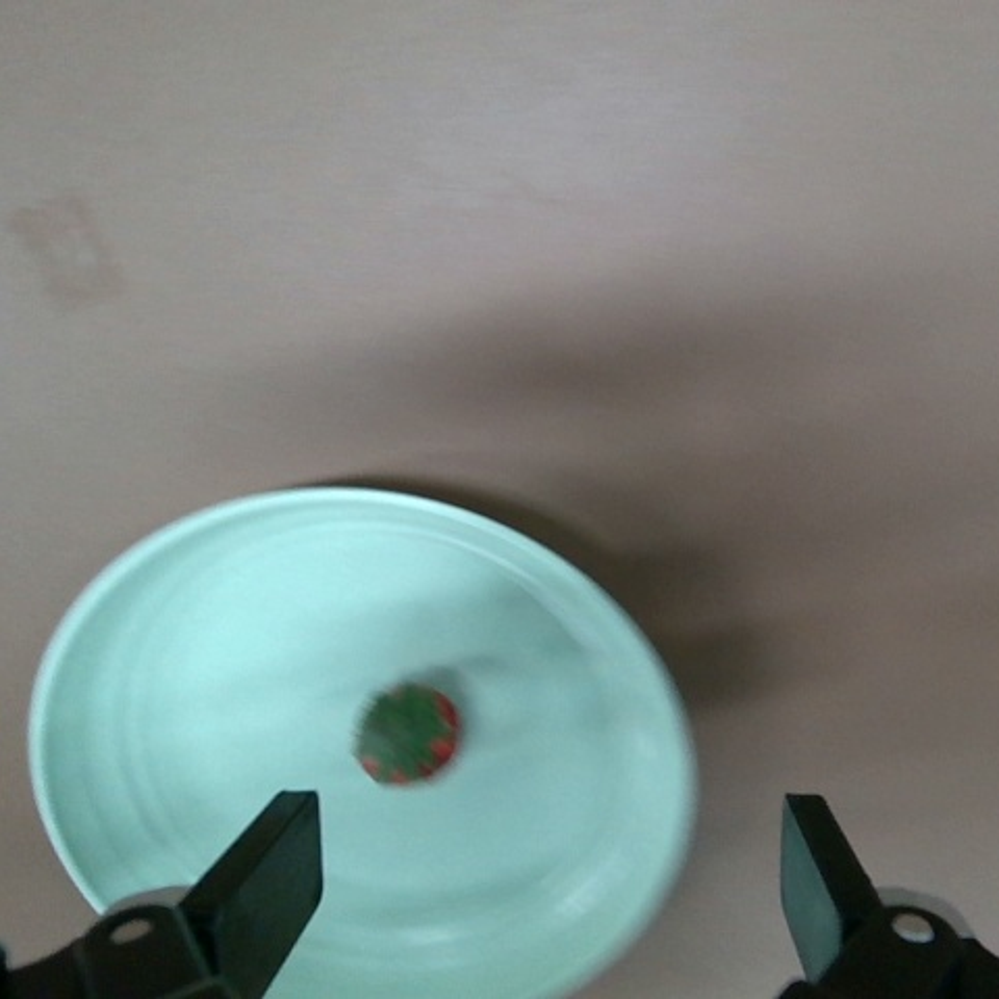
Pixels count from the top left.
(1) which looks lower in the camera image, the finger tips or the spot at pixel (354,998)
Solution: The spot at pixel (354,998).
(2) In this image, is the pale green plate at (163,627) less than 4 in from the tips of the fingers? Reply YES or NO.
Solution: NO.
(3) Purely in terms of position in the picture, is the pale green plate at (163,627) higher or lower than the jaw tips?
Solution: Higher.
